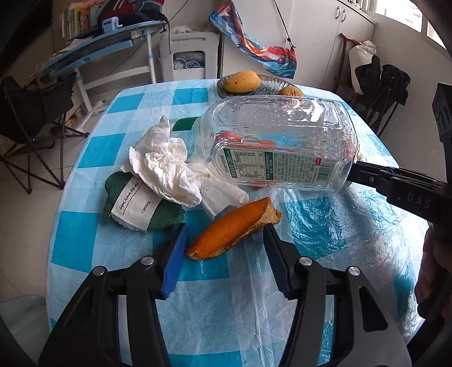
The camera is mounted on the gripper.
Operator: Moving the folded green cloth @ 135,206 away from the photo's centre by pulling: which side is the puller on, right or left?
Robot: left
Operator: In this frame rotated by 180 degrees, is the crumpled tissue to the right or left of the orange peel?
Robot: right
Operator: If the photo is trimmed a little at a time from the top, which of the orange peel or the crumpled tissue gets cut off first?
Robot: the crumpled tissue
Operator: From the camera's view, which way should the orange peel be slid if it is meant to get closer to the crumpled tissue sideways: right or left?
Robot: left
